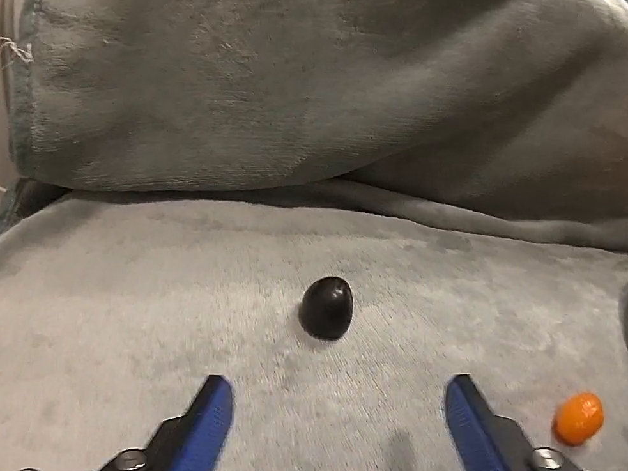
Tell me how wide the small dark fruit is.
2.4 cm

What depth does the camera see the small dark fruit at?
17.1 cm

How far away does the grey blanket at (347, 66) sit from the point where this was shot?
18.1 cm

